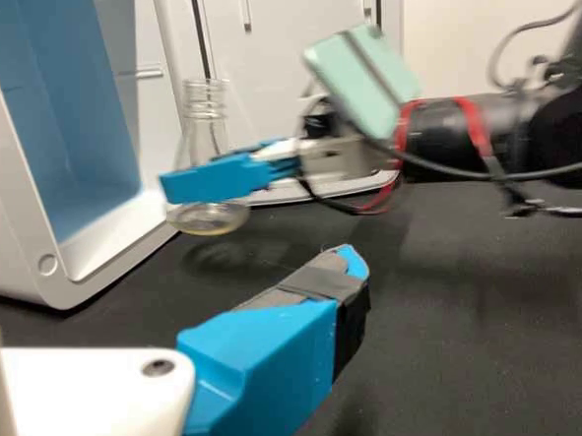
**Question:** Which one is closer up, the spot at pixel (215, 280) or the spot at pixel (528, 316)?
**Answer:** spot at pixel (528, 316)

